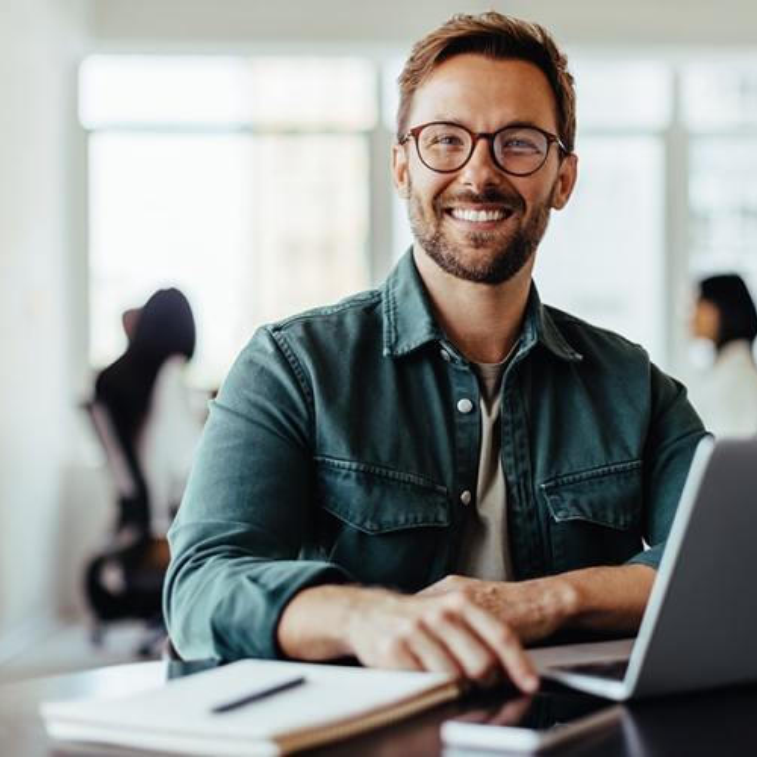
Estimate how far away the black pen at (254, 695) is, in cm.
94.6
